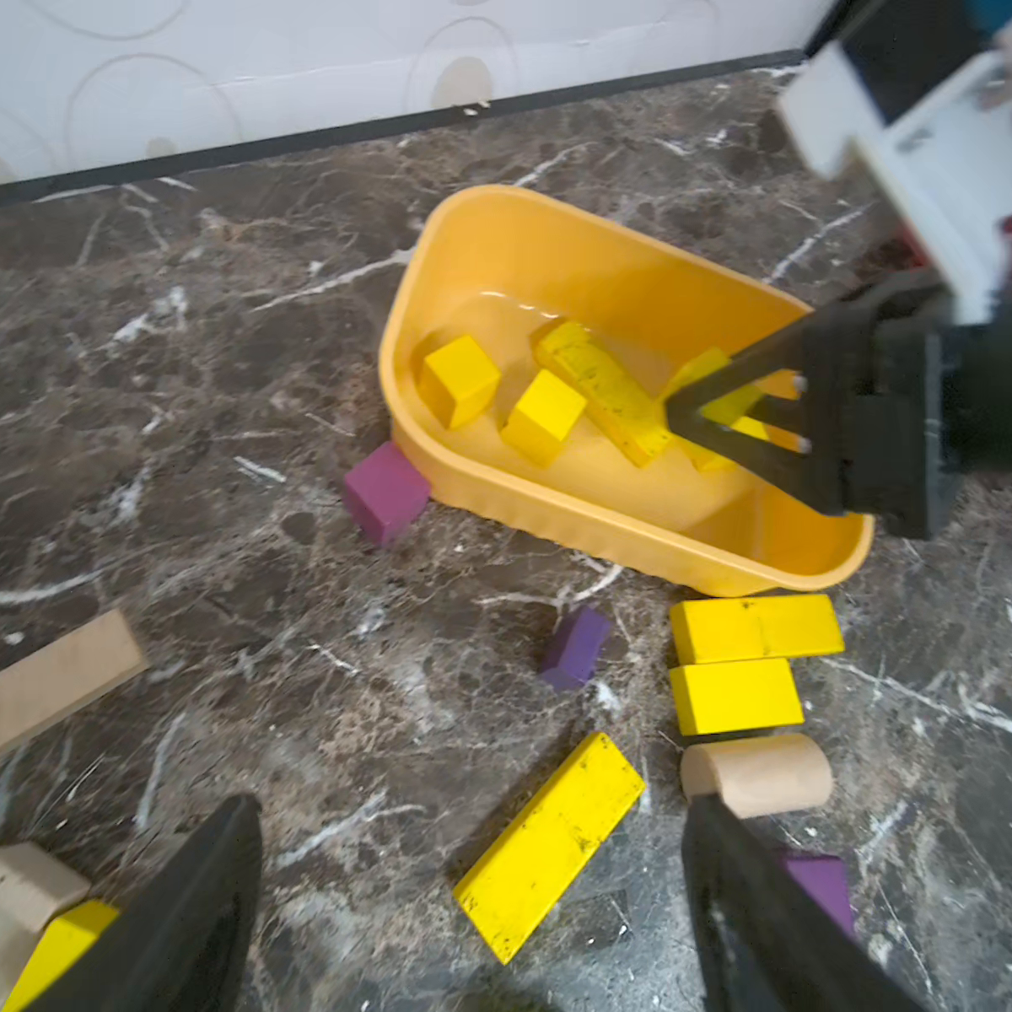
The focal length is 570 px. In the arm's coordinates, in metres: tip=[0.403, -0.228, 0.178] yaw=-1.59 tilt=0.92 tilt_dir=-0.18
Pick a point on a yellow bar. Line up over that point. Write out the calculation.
Yellow bar: at (548, 844)
Where the gripper would land: (392, 801)
Gap right in the picture ≈ 0.064 m
Gap up in the picture ≈ -0.016 m
Picture right, in the arm's axes = (cos(yaw), sin(yaw)) = (cos(-1.59), sin(-1.59)) = (-0.019, -1.000)
Picture up, in the arm's axes = (-sin(yaw), cos(yaw)) = (1.000, -0.019)
Move = gap right * picture right + gap up * picture up = 0.064 * (-0.019, -1.000) + (-0.016) * (1.000, -0.019) = (-0.017, -0.064) m
Goal = tip + move = (0.403, -0.228) + (-0.017, -0.064) = (0.386, -0.292) m
Length of the move = sqrt((-0.017)^2 + (-0.064)^2) = 0.066 m
Lined up to begin with (within 0.02 m)? 0.066 >= 0.02, so no
